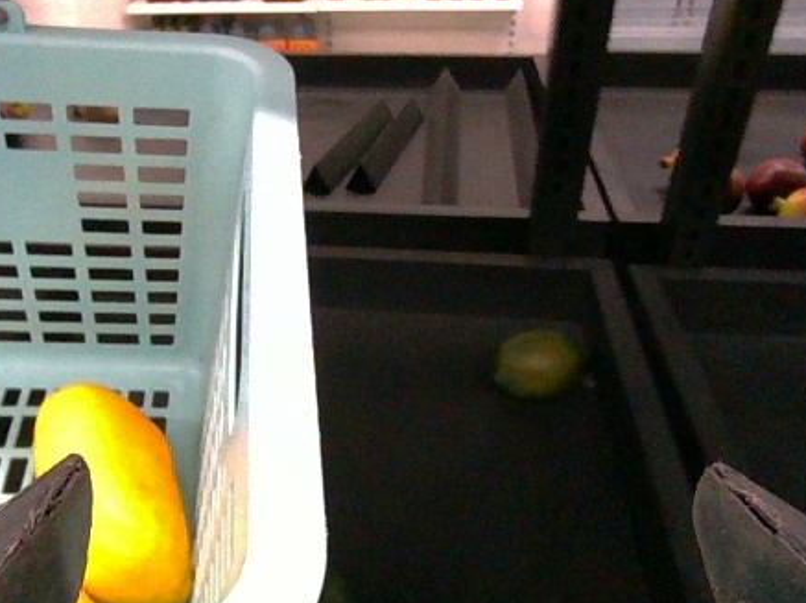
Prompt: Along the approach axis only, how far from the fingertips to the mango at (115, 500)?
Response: 14.5 cm.

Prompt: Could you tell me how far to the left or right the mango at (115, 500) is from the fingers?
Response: Left: 9.7 cm.

